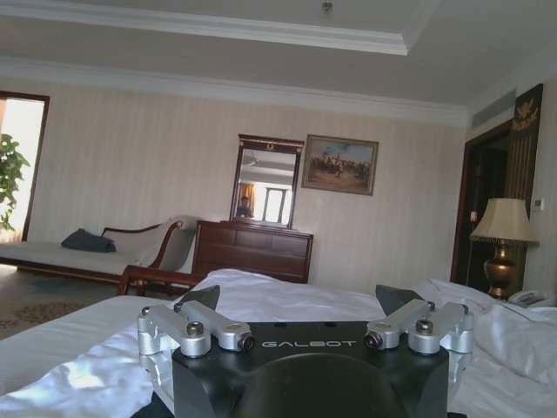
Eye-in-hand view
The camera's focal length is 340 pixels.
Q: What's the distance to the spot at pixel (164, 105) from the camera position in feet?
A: 12.4ft
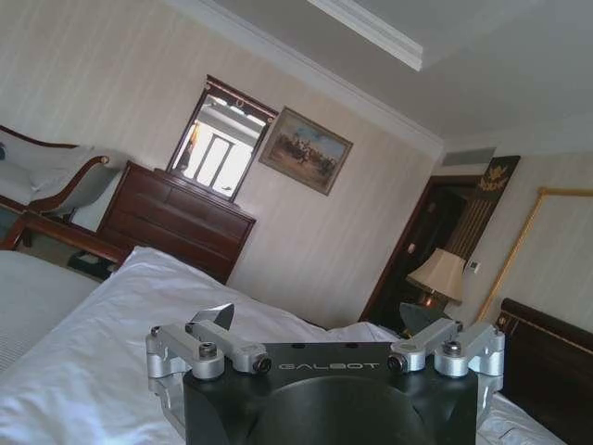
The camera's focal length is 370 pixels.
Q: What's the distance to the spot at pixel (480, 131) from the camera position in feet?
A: 10.5ft
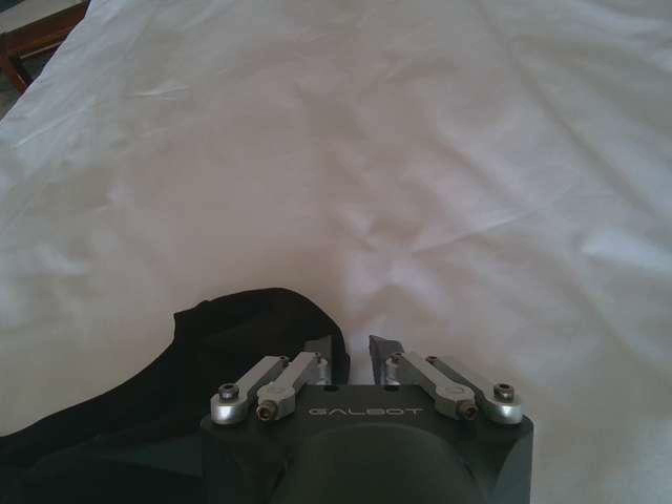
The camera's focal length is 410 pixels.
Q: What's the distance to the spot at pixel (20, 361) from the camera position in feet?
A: 1.1ft
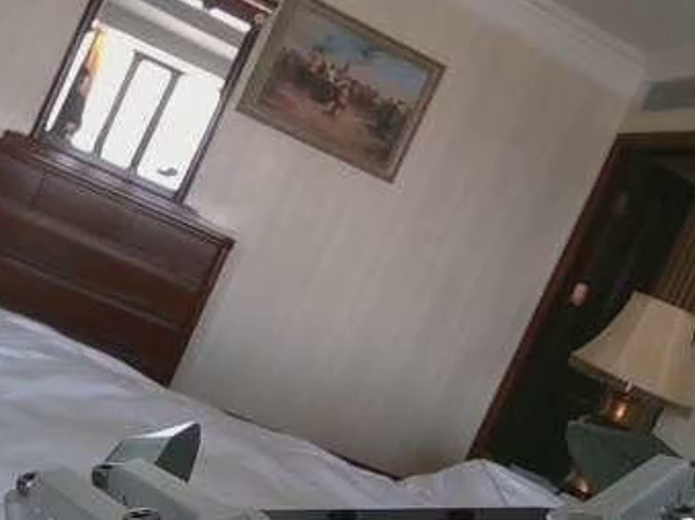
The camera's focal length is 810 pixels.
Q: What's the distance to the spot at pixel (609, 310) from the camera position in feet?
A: 11.7ft
